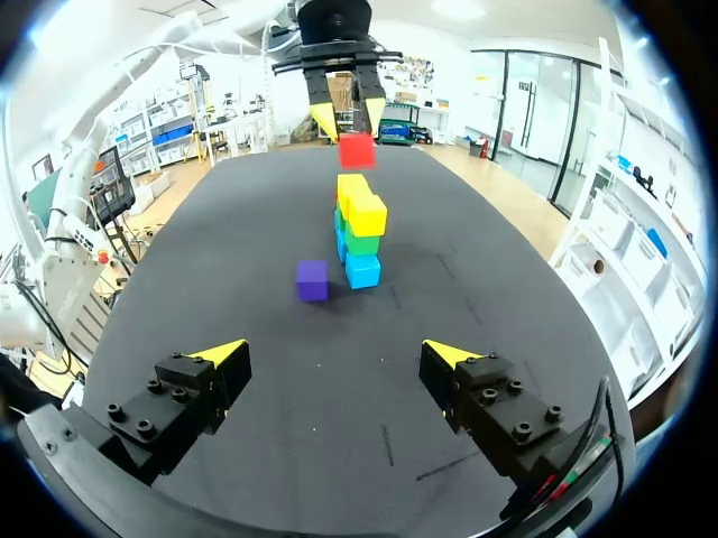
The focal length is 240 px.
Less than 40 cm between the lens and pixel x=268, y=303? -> yes
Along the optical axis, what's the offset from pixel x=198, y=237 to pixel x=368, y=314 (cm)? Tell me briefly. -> -10.0 cm.
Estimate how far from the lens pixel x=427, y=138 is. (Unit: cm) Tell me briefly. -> It's 397.7 cm away.
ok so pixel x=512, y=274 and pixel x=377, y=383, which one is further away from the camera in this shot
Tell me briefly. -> Pixel x=512, y=274 is more distant.
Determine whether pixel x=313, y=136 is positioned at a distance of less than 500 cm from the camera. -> yes
